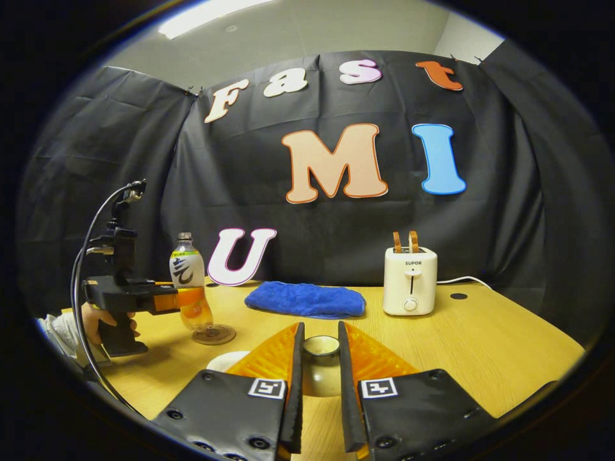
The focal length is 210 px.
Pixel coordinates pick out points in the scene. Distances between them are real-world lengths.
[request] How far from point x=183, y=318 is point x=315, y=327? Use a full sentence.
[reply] Point x=315, y=327 and point x=183, y=318 sit about 28.5 cm from each other.
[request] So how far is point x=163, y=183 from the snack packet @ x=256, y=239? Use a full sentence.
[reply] The camera can't see the snack packet from here.
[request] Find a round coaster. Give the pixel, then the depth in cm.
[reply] x=214, y=334, 35.8 cm
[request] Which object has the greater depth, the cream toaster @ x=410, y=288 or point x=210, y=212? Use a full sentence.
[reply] Of the cream toaster @ x=410, y=288 and point x=210, y=212, the more remote from the camera is point x=210, y=212.
